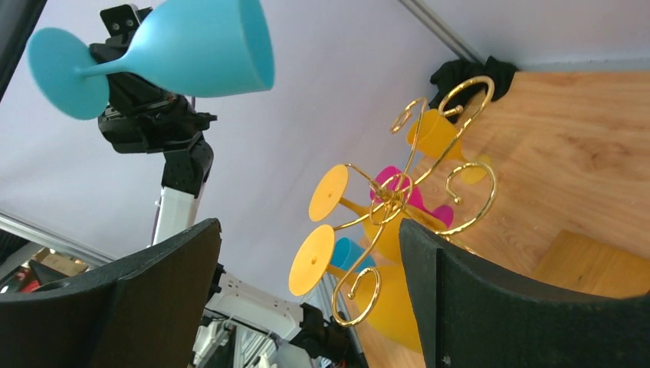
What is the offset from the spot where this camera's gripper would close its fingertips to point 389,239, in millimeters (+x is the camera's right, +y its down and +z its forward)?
(77, 41, 198)

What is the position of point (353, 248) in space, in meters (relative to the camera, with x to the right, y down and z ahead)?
(0.064, 0.131, 0.656)

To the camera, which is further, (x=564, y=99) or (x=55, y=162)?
(x=55, y=162)

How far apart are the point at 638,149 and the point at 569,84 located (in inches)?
8.33

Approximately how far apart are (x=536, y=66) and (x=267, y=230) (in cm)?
78.9

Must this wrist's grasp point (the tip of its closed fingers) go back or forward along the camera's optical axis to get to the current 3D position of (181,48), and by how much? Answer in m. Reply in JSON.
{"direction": "forward", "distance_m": 0.087}

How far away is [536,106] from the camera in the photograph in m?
0.657

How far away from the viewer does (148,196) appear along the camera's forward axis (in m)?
0.882

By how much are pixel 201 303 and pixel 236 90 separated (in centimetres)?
17.9

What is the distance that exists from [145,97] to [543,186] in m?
0.609

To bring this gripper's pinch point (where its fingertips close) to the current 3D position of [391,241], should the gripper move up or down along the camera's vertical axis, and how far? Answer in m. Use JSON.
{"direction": "down", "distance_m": 0.044}

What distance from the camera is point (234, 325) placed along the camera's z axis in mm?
1471

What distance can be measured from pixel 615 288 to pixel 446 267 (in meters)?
0.433

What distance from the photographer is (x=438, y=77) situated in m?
0.863

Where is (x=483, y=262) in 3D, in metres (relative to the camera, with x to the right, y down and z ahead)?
(0.046, 0.023, 0.093)

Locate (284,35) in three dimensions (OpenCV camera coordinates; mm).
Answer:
(-91, -361, 810)

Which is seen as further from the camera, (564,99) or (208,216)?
(208,216)

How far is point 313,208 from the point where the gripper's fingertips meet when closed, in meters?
0.254

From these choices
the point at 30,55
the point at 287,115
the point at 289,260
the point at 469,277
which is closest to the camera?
the point at 469,277

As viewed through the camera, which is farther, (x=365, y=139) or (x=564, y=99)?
(x=365, y=139)

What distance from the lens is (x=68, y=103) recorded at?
0.263 m

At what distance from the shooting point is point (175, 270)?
103 mm

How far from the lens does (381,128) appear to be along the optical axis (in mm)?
930

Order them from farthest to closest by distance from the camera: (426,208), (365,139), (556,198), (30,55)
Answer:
(365,139), (426,208), (556,198), (30,55)

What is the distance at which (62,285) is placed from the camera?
0.075m

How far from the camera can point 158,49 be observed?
24.0 cm

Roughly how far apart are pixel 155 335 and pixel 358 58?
33.96 inches
